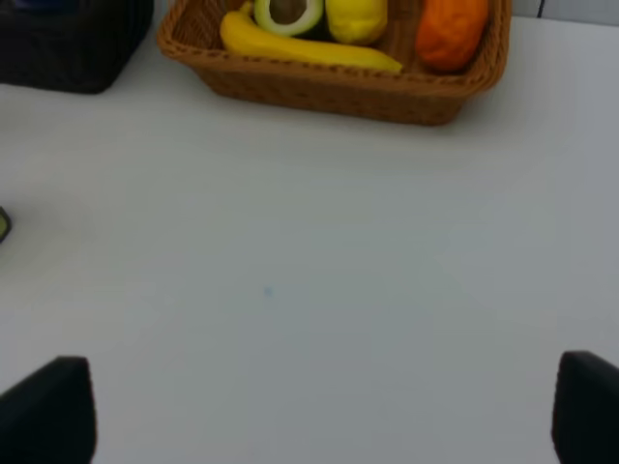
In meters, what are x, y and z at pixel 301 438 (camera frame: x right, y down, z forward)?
(-0.005, 0.127, 0.366)

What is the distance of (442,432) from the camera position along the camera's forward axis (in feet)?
1.19

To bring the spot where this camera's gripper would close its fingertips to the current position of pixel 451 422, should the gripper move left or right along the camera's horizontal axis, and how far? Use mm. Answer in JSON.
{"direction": "right", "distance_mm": 84}

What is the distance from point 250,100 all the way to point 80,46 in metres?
0.15

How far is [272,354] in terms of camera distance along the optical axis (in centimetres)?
40.1

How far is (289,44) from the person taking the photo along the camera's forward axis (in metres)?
0.52

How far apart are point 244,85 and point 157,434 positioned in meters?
0.30

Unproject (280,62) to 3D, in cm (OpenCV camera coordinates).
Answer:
(-2.4, -14.2, 47.9)

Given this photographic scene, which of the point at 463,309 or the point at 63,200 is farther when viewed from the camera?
the point at 63,200

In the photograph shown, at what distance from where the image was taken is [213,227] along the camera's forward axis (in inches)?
18.53

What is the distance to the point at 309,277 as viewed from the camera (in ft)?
1.43

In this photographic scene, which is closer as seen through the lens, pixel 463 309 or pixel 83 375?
pixel 83 375

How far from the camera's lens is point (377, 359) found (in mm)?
394

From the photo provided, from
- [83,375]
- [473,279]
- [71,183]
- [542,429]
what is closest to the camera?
[83,375]

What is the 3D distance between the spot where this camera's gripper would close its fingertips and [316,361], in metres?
0.28

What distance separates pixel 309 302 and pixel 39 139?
0.31 meters

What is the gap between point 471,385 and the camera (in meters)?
0.38

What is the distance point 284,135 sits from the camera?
53.0 centimetres

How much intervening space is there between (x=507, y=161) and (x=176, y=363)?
1.029ft

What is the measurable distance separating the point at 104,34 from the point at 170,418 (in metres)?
0.34

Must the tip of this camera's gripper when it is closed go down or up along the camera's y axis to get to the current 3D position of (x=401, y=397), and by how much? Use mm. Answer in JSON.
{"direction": "down", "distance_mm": 74}

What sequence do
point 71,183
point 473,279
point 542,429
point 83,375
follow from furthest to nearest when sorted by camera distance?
point 71,183 > point 473,279 > point 542,429 > point 83,375

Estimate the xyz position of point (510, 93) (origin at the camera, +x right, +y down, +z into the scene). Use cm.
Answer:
(18.7, -13.2, 54.7)

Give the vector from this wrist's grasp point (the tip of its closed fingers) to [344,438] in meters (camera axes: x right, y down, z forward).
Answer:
(0.018, 0.095, 0.244)

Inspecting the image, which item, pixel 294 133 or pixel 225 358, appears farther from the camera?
pixel 294 133

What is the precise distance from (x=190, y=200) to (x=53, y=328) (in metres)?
0.14

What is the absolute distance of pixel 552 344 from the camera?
0.39 metres
